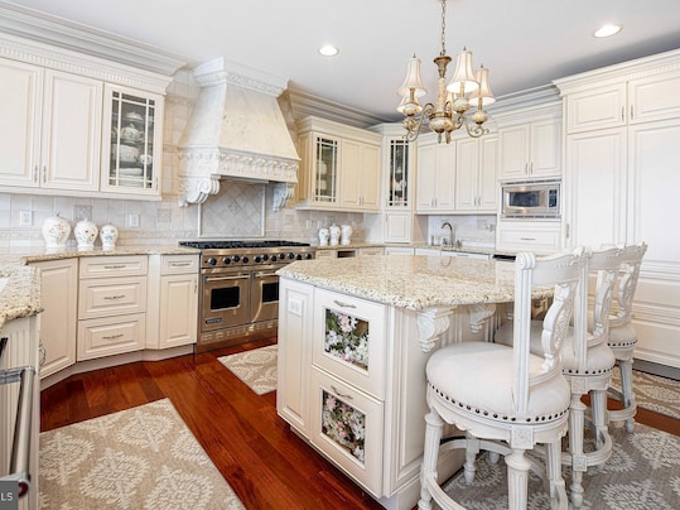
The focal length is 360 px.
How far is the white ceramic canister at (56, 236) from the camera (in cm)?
284.8
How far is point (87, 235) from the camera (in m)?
2.977
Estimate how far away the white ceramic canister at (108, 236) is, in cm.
306.2
